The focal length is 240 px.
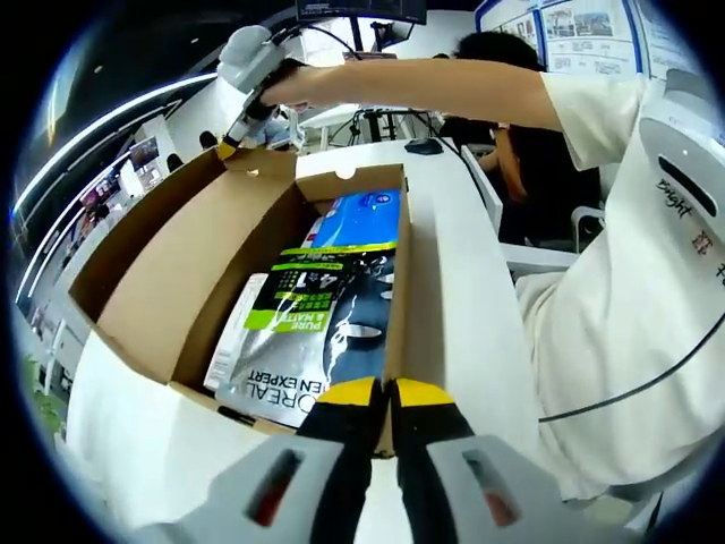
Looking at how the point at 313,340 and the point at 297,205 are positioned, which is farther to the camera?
the point at 297,205

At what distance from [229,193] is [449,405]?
31.6 cm

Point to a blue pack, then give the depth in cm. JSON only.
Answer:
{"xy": [363, 218], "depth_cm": 25.4}

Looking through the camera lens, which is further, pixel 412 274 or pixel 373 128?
pixel 373 128

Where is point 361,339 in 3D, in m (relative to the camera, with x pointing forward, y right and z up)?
(0.145, -0.011, -0.040)

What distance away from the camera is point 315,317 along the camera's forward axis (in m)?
0.16

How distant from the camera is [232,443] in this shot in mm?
153

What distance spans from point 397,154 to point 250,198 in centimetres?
44.5

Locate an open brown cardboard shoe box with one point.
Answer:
(403,283)

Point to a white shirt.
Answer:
[634,283]

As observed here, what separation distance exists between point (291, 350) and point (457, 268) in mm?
200

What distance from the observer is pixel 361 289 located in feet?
0.57

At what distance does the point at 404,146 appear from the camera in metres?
0.58

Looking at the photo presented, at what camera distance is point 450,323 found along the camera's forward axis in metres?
0.22

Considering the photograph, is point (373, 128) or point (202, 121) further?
point (202, 121)

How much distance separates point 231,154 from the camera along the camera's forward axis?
0.848 ft

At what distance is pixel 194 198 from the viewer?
0.22 m

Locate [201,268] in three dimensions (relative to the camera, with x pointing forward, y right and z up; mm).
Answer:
(173, -163, 7)

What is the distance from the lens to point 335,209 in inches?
11.06

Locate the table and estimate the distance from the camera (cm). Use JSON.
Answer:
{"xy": [465, 295], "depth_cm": 23.8}

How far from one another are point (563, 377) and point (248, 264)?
337 mm

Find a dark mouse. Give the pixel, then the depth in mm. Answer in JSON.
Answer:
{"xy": [425, 142], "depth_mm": 575}
